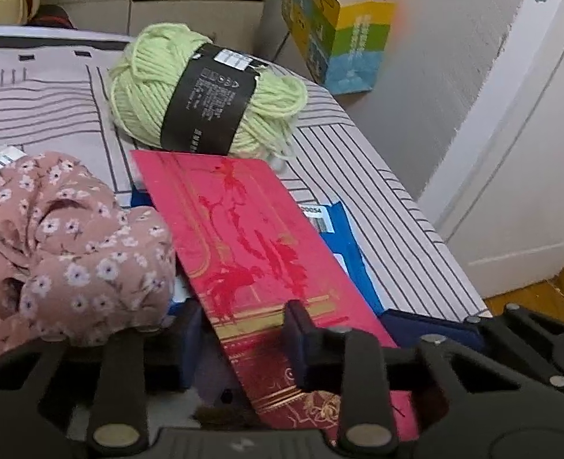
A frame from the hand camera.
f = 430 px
Of the surface at (484, 288) and the surface at (165, 173), which has the smaller depth?
1) the surface at (165, 173)
2) the surface at (484, 288)
1) the surface at (165, 173)
whats closer to the camera the surface at (364, 404) or the surface at (551, 67)
1) the surface at (364, 404)
2) the surface at (551, 67)
1) the surface at (364, 404)
Checking: how far is the surface at (52, 159) from my camera right now?
1) 96 mm
2) 44 mm
3) 143 mm
4) 65 mm
3) 143 mm
Please identify which of the surface at (143, 96) and the surface at (439, 106) is nearest the camera.
1) the surface at (143, 96)
2) the surface at (439, 106)
1) the surface at (143, 96)
Using depth, how far is the surface at (439, 106) from the surface at (52, 159)?
1) 595 mm
2) 307 mm
1) 595 mm
